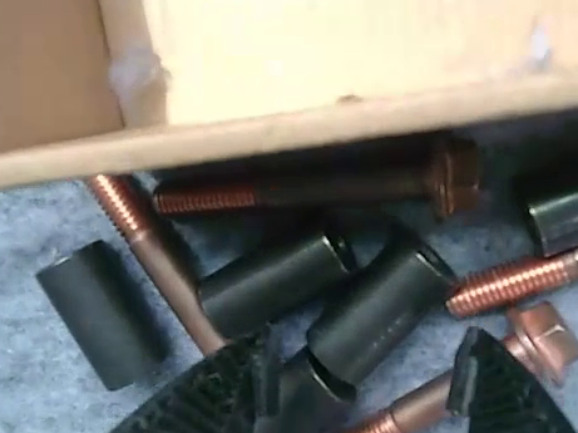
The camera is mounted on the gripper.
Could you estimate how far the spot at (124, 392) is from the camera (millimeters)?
about 156 mm
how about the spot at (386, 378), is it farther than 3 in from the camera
yes
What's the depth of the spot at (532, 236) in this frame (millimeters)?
about 122 mm
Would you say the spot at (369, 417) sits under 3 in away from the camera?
no
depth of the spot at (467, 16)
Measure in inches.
about 4.7 in
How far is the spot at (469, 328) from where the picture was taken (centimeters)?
about 12.5 cm
